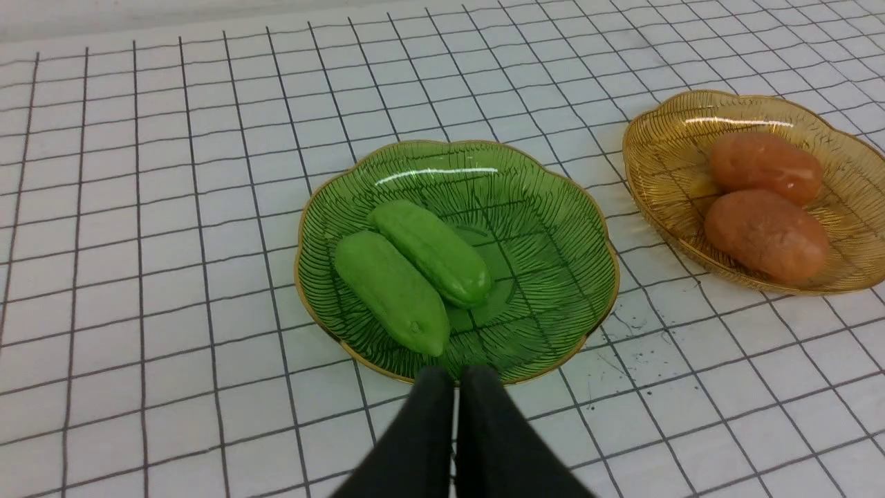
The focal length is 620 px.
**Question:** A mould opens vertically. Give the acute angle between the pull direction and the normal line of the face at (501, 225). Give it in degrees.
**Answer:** 4 degrees

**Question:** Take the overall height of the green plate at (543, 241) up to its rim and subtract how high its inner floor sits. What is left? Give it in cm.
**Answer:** 3.8 cm

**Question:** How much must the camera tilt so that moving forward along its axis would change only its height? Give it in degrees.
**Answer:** 40 degrees

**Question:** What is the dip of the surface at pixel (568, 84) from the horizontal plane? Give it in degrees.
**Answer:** 0 degrees

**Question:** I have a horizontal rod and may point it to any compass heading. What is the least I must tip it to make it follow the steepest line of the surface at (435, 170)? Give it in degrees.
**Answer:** 48 degrees

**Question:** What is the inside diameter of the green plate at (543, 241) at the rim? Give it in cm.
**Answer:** 23.0 cm

